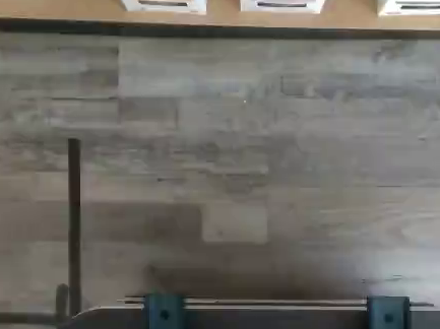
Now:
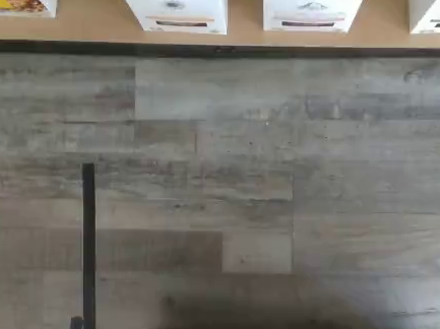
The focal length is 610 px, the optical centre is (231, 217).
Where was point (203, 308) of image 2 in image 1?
[184, 276]
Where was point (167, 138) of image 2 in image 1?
[149, 114]
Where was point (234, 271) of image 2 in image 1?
[213, 241]
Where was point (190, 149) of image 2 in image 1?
[171, 125]
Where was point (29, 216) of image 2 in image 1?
[17, 189]
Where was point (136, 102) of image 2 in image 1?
[120, 79]
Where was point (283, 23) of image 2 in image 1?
[258, 4]
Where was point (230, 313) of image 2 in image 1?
[209, 280]
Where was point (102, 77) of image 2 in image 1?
[87, 56]
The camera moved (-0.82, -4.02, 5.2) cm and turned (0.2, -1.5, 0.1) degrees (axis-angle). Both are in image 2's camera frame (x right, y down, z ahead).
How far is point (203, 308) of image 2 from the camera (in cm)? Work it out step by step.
In image 1: (184, 276)
Lens distortion: small
Corrected for the turn = (184, 276) rotated by (-0.2, 1.5, -0.1) degrees = (200, 278)
Disparity in y = 278 − 308 = -30 px
Pixels from centre = 278 − 217 = 61 px
Depth = (focal length × move down − pixels from centre × move ahead) / disparity = (610 × (-4.02) − 61 × 5.2) / (-30) = (-2452.2 − 317.2) / (-30) = -2769.4 / (-30) = 92.3 cm
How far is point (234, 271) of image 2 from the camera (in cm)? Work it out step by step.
In image 1: (213, 241)
Lens distortion: small
Corrected for the turn = (213, 241) rotated by (-0.2, 1.5, -0.1) degrees = (229, 243)
Disparity in y = 243 − 271 = -28 px
Pixels from centre = 243 − 217 = 26 px
Depth = (focal length × move down − pixels from centre × move ahead) / disparity = (610 × (-4.02) − 26 × 5.2) / (-28) = (-2452.2 − 135.2) / (-28) = -2587.4 / (-28) = 92.4 cm
